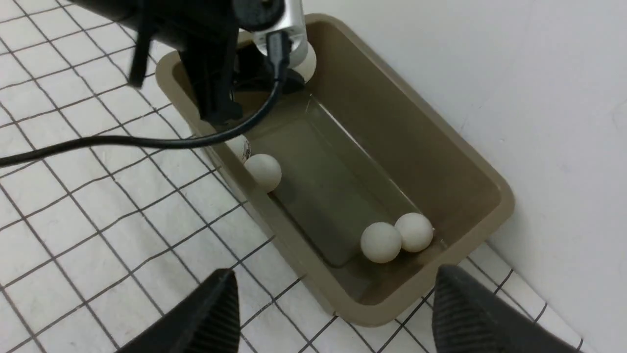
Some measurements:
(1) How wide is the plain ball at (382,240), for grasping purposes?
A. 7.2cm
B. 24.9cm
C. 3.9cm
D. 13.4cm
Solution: C
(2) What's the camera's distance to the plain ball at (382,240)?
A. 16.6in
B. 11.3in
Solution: A
